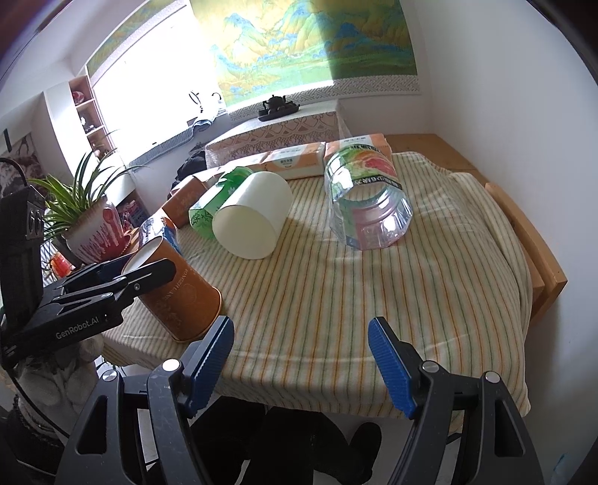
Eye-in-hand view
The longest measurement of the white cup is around 4.3 inches.
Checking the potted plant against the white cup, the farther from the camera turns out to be the potted plant.
